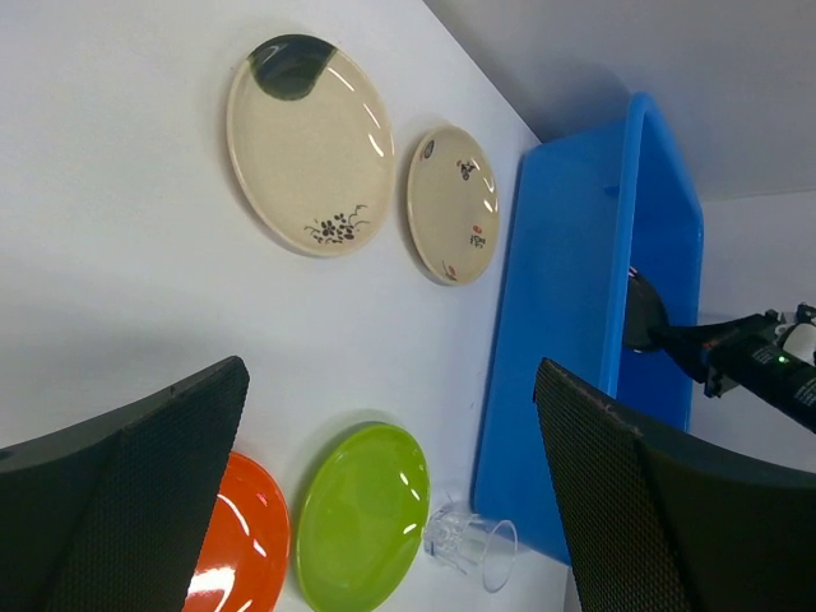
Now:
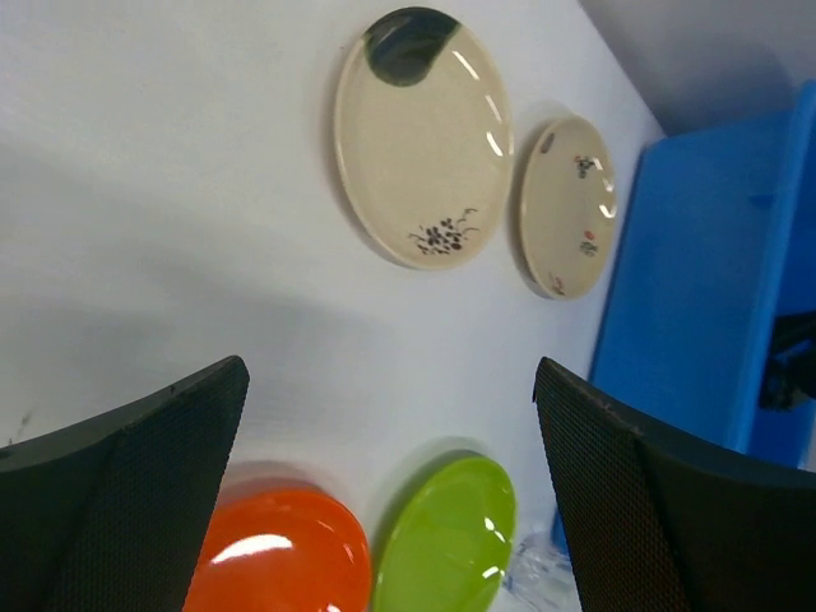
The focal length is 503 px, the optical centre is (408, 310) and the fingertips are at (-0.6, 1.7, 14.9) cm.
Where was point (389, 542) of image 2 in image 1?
[306, 502]
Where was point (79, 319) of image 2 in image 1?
out of view
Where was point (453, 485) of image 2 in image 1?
[365, 451]
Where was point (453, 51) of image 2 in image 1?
[331, 70]
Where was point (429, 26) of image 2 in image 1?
[308, 49]
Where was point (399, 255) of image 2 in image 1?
[297, 244]
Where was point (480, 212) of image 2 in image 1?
[369, 207]
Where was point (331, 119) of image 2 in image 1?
[224, 129]
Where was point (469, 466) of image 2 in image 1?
[380, 433]
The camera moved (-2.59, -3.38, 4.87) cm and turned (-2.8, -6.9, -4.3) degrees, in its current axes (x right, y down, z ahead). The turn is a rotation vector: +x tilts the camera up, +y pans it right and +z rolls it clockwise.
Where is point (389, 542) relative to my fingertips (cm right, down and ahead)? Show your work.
Match in image 1: (306, 502)
Lens distortion: small
Corrected for the turn = (306, 502) rotated by (2.8, 6.9, 4.3) degrees = (356, 466)
Shift in y = 466 − 542 = -76 px
Pixels from centre = 466 − 310 = 156 px
Depth = (focal length × move down − pixels from centre × move ahead) / shift = (503 × (-3.38) − 156 × 4.87) / (-76) = (-1700.14 − 759.72) / (-76) = -2459.86 / (-76) = 32.4 cm
Right of the camera ≈ -1.2 cm
Down from the camera ≈ 15.1 cm
Offset = (right, down, depth) − fingertips = (-1.2, 15.1, 32.4) − (-0.6, 1.7, 14.9) = (-0.6, 13.4, 17.5) cm
Between the fingers? no
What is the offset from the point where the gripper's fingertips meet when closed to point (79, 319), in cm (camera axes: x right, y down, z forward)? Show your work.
Match in image 1: out of view, so can't triangulate
Depth ≈ 19.7 cm
Right of the camera = (x − centre x) × depth / focal length = (79 − 408) × 19.7 / 503 = -12.9 cm
Down from the camera = (y − centre y) × depth / focal length = (319 − 310) × 19.7 / 503 = 0.4 cm
Offset = (right, down, depth) − fingertips = (-12.9, 0.4, 19.7) − (-0.6, 1.7, 14.9) = (-12.3, -1.3, 4.8) cm
Between the fingers? no
